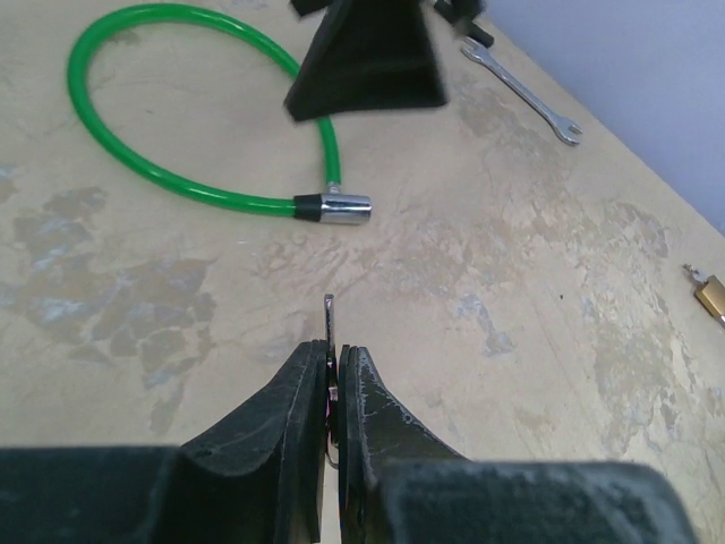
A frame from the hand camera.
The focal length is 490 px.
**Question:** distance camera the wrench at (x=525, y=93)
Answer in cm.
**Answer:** Roughly 55.0 cm.

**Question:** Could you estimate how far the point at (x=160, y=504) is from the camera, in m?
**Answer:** Its depth is about 0.031 m.

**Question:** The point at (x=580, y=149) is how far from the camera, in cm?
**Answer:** I'd say 54.6 cm.

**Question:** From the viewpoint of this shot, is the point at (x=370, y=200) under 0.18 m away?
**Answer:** no

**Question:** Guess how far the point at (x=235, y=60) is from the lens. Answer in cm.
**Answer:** That's 42.6 cm.

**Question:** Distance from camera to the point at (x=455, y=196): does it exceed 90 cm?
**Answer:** no

